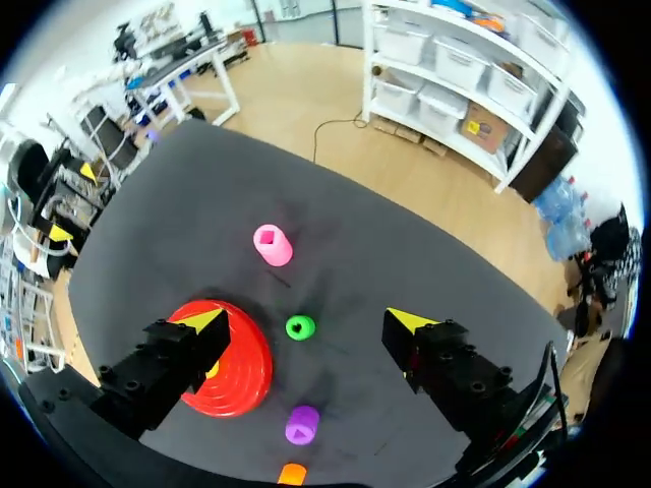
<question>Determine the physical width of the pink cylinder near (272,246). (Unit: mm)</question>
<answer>It's about 37mm across.</answer>
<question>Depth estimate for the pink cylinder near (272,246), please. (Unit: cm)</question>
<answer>24.1cm from the camera.</answer>
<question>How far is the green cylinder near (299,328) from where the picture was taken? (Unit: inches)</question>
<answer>I'd say 8.4in.</answer>
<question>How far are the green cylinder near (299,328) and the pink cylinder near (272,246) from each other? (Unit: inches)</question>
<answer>About 3.8in apart.</answer>
